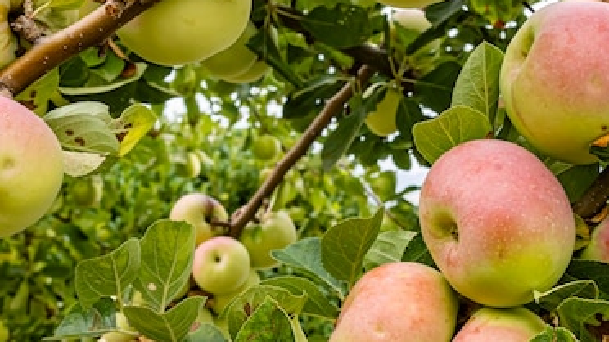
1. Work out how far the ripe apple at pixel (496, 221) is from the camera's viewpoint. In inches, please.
27.9
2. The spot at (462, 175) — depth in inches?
29.1
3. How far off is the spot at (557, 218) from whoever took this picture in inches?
28.5
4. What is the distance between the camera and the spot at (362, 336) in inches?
28.2
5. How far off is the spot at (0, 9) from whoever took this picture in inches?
31.2
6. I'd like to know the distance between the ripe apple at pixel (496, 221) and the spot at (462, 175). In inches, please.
1.5
